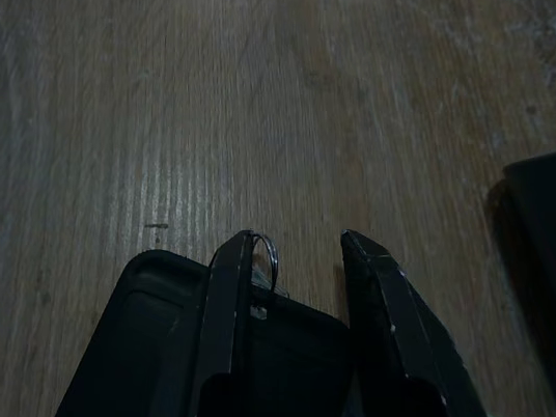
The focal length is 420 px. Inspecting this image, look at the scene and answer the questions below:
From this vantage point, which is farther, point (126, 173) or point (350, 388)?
point (126, 173)

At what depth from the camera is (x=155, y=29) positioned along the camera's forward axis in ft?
0.489

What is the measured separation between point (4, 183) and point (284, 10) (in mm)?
115

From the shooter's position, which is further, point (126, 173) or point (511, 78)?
point (511, 78)

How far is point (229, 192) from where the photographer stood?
13.3 cm

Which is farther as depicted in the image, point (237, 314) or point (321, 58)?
point (321, 58)

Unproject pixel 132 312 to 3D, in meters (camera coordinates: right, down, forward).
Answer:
(-0.038, 0.027, 0.108)

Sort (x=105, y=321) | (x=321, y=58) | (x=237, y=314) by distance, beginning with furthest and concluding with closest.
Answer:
1. (x=321, y=58)
2. (x=105, y=321)
3. (x=237, y=314)

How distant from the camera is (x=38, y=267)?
0.387 ft

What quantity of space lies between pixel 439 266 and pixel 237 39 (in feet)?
0.346

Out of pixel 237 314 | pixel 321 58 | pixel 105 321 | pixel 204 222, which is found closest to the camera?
pixel 237 314

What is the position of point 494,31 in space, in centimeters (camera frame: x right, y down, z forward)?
(8.8, -7.2, 16.9)

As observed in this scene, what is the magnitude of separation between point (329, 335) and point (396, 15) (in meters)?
0.128

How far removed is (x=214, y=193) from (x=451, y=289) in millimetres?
80

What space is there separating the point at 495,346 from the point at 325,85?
10.0cm

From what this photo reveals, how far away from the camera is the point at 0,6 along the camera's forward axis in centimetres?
14.5

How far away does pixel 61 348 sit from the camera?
0.366ft

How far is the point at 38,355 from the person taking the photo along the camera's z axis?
0.361 ft

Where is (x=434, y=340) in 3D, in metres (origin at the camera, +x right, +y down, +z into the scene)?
(0.027, 0.023, 0.073)

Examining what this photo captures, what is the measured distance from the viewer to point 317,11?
16.1cm

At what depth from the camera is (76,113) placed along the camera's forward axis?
13.5cm

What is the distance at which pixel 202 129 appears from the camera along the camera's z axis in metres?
0.139

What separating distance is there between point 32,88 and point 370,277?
0.124 meters
